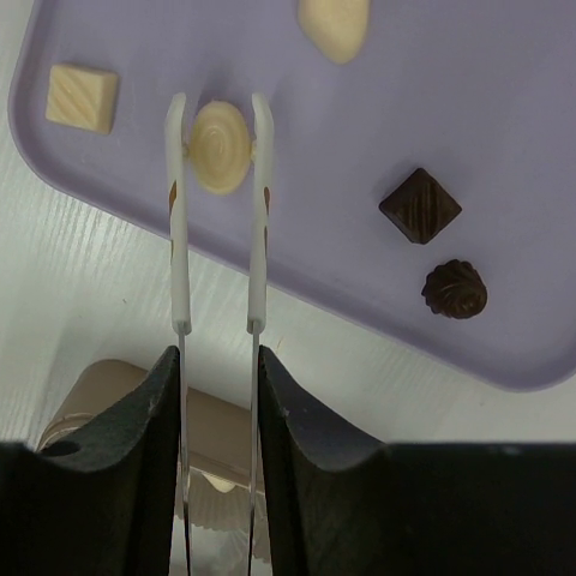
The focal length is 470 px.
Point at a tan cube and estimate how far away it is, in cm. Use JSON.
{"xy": [81, 93], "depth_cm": 19.8}
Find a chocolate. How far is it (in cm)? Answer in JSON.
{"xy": [420, 207], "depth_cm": 21.2}
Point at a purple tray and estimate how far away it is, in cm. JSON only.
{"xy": [486, 95], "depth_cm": 20.9}
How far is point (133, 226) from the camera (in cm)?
23.4
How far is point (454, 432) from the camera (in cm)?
26.8
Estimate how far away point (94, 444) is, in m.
0.077
